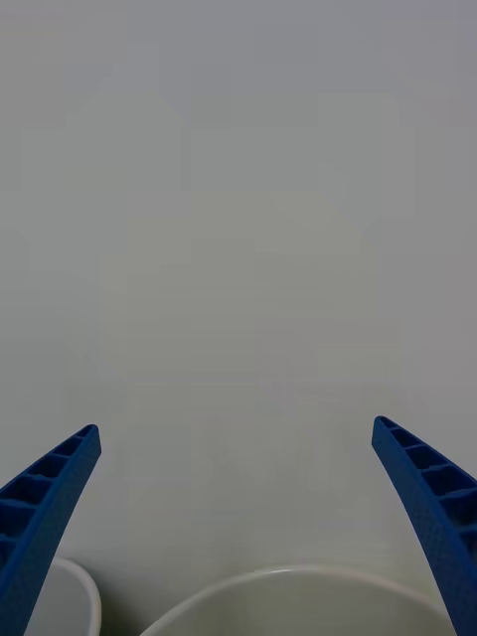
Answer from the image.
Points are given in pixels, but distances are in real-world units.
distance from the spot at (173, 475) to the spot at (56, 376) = 11cm
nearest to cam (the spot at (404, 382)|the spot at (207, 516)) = the spot at (404, 382)
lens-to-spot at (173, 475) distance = 25cm
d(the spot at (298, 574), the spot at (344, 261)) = 19cm
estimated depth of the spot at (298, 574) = 23cm
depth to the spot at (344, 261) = 22cm
